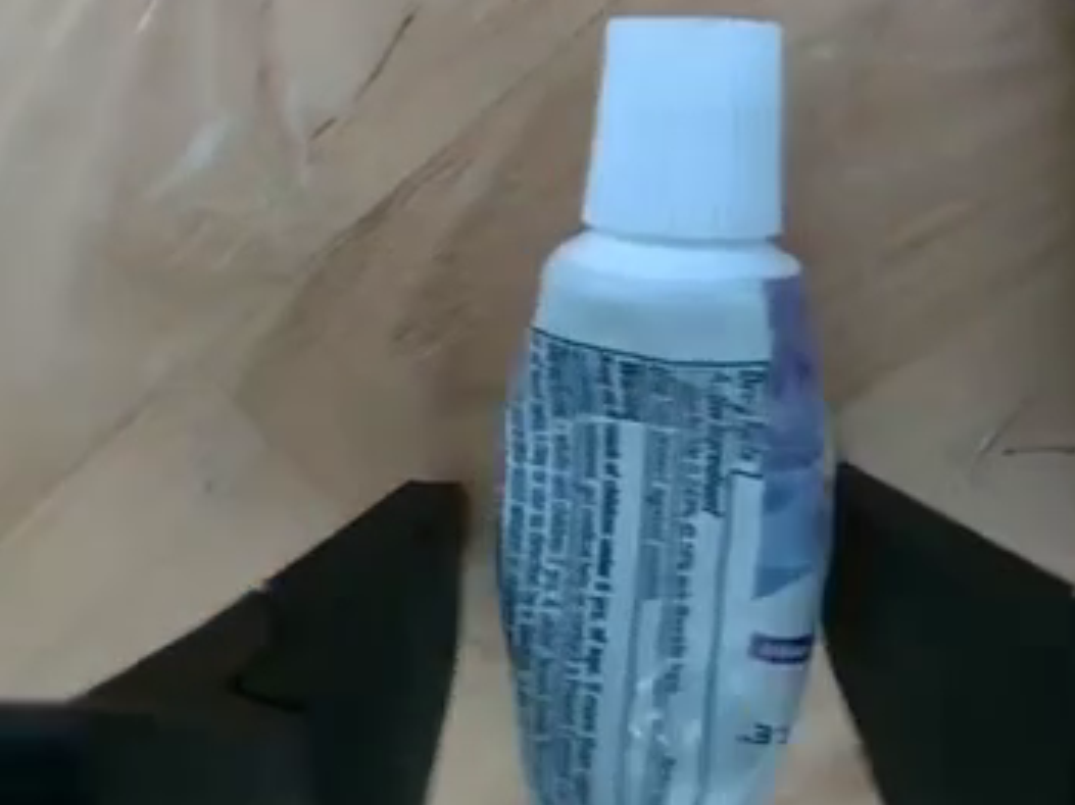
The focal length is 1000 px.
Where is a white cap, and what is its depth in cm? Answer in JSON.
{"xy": [684, 182], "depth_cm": 7.9}
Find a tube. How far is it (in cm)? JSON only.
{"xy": [663, 555], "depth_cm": 8.1}
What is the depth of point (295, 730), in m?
0.055
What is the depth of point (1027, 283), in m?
0.096
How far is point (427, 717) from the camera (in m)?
0.085
